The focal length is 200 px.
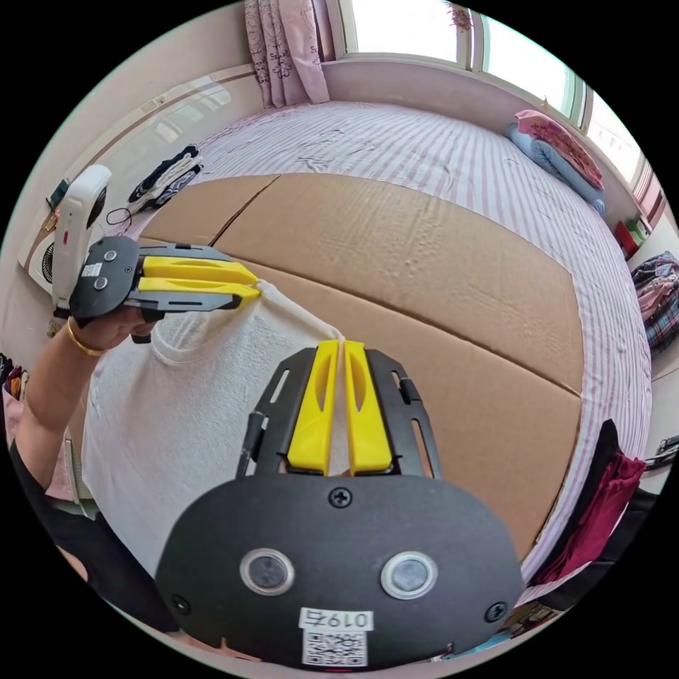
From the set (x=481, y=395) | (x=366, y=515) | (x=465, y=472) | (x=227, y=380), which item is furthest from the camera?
(x=227, y=380)

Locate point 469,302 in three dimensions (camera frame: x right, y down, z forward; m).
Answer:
(0.194, -0.063, 0.255)

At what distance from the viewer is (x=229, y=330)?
0.27m

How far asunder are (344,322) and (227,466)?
0.818 feet

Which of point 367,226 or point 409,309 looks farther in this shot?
point 367,226

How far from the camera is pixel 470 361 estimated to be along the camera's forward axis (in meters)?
0.23

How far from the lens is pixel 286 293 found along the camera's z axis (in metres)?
0.29

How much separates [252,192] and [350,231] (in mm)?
329

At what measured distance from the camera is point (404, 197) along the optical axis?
33.1 cm

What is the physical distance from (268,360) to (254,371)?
2.4cm

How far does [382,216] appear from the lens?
0.32m

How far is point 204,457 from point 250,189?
61.1 cm

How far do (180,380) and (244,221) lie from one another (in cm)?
34.9

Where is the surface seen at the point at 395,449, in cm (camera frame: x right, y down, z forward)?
(2.0, 3.6, 6.2)

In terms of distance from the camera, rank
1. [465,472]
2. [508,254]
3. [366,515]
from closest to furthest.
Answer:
[366,515] → [465,472] → [508,254]

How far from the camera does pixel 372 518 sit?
3.9 centimetres

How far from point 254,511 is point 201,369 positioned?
28.1 cm

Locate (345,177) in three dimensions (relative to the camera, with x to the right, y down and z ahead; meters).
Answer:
(0.017, -0.390, 0.370)

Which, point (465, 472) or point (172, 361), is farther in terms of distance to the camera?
point (172, 361)

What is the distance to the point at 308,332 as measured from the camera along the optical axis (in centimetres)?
25.0

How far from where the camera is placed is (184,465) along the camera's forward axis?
21.1cm

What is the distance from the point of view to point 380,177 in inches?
16.73

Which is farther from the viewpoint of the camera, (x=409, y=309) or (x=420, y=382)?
(x=409, y=309)
